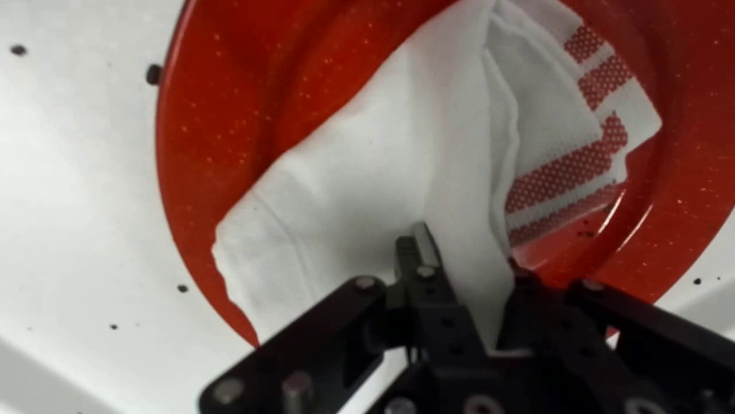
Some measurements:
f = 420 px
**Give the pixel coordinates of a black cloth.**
can't see any black cloth

**Point to a white cloth.**
(355, 167)

